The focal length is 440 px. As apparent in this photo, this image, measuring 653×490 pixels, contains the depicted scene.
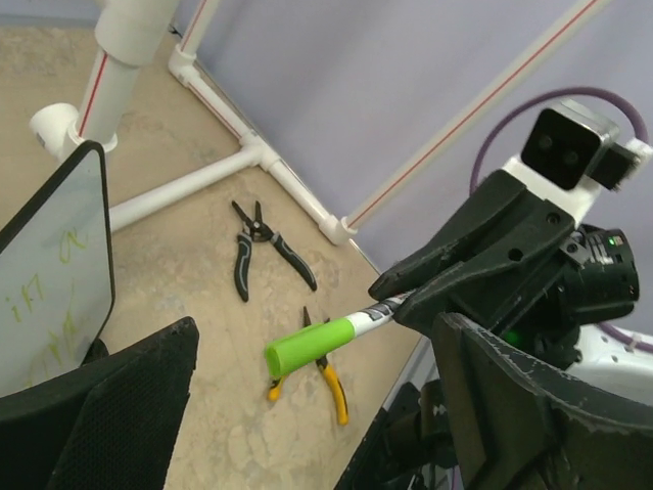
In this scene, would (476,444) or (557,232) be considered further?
(557,232)

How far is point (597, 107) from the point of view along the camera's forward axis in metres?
0.557

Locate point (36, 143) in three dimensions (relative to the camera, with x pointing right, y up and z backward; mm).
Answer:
(-331, 116, -514)

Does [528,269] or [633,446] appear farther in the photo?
[528,269]

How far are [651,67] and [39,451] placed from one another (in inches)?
27.01

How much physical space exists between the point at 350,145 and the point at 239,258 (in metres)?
0.302

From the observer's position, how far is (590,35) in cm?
53.7

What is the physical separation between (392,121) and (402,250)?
0.737 ft

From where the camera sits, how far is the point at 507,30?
57.9 centimetres

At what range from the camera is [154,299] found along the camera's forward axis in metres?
0.496

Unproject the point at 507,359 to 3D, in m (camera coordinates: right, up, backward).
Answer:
(0.042, -0.027, -0.100)

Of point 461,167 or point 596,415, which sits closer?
point 596,415

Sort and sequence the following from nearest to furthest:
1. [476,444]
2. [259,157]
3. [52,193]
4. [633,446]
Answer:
[633,446], [476,444], [52,193], [259,157]

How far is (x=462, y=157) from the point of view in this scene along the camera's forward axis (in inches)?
26.40

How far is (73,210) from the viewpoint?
289 mm

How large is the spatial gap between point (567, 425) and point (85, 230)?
0.330 metres

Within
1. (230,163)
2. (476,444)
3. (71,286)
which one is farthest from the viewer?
(230,163)

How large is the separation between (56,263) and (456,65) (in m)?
0.566

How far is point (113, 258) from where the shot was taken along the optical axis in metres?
0.494

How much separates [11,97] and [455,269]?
1.857ft

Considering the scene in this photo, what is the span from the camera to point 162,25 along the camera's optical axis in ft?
0.858

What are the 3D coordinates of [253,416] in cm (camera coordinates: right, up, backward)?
(-8.0, -19.1, -48.9)

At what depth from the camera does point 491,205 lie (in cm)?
24.7
